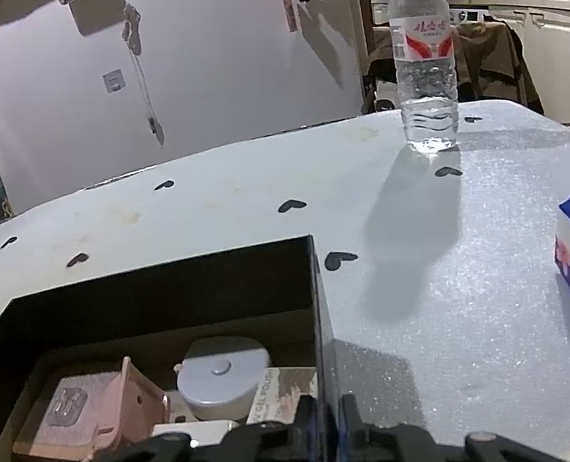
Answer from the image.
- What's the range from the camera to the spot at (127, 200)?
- ~541 millimeters
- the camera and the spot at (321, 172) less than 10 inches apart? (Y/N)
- N
